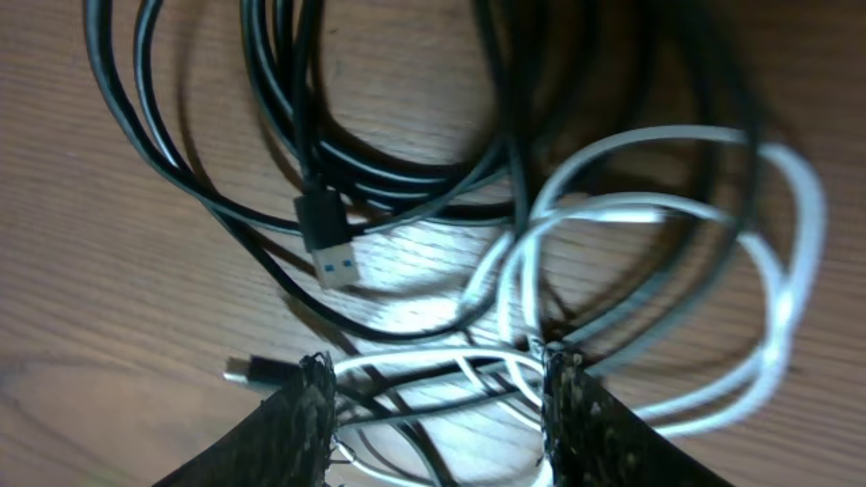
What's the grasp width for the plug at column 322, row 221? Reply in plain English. About 1.4 cm across.
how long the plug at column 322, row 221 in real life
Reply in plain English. Somewhere around 3.1 cm.
